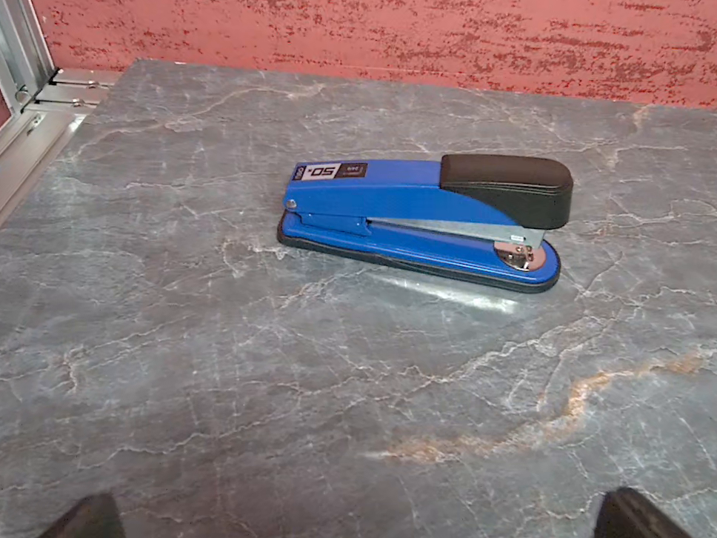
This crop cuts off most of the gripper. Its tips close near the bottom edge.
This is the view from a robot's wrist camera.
How far forward, along the gripper's axis, is the blue stapler from the tips of the jaws, in cm?
16.5

Where does the blue stapler sit laterally compared with the fingertips, in cm? Positive means left.
-5.1

